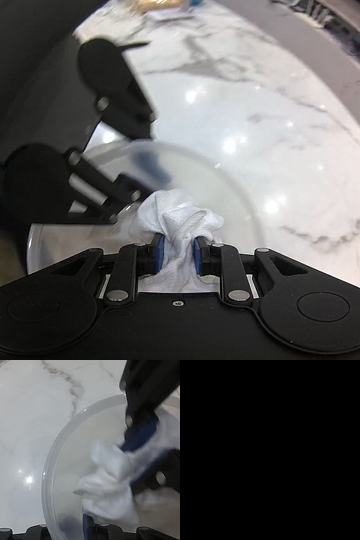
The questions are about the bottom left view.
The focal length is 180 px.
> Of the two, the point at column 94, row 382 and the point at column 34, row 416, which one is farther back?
the point at column 94, row 382
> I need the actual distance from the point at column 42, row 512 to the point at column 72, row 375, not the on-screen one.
25.4 centimeters
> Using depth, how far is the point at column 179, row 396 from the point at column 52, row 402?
20.8 centimeters
